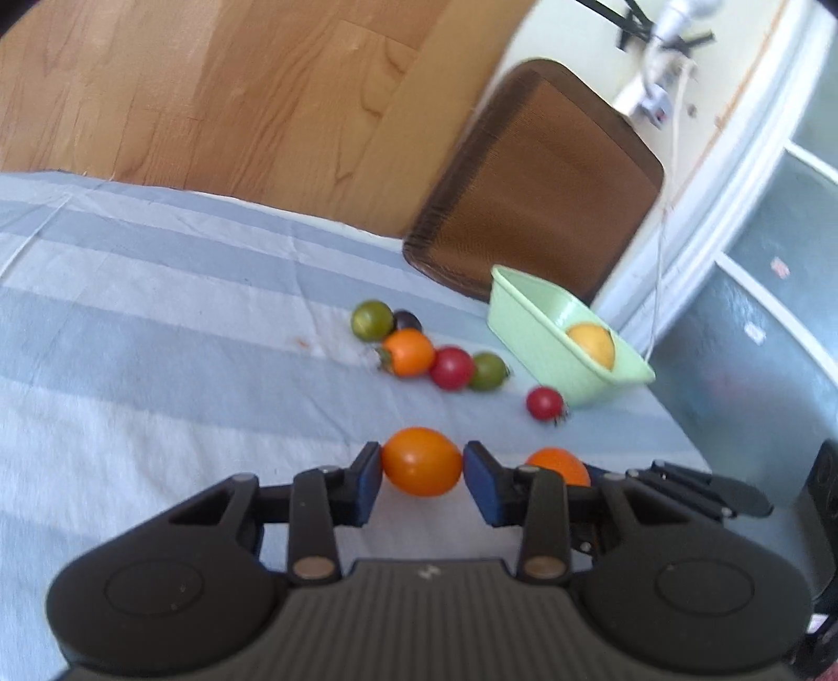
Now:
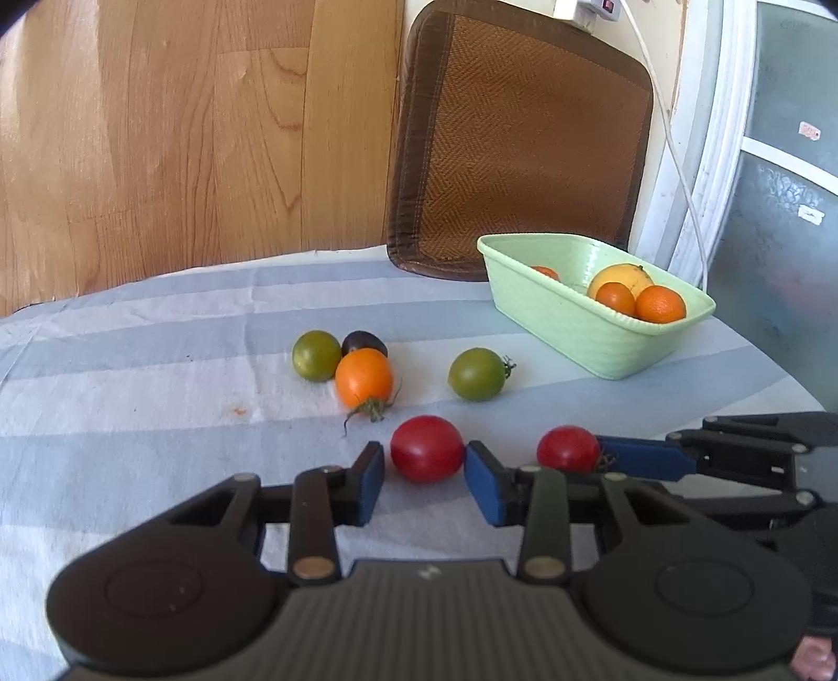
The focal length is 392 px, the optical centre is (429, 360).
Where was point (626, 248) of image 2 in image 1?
[589, 307]
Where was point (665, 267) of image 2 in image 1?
[618, 334]
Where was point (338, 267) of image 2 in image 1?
[362, 247]
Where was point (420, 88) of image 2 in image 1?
[487, 125]
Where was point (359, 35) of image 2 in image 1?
[460, 60]
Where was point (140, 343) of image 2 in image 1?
[194, 253]
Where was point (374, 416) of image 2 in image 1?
[412, 380]
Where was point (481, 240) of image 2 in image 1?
[496, 267]
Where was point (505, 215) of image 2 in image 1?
[505, 251]
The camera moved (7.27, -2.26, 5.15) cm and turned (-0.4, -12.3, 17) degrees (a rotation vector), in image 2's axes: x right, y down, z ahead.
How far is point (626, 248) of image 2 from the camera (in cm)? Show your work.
In image 1: (589, 307)
Lens distortion: too large to triangulate
Depth by eye ≈ 56.0 cm
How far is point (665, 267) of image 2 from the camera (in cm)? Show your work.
In image 1: (618, 334)
Lens distortion: too large to triangulate
Depth by eye ≈ 56.2 cm
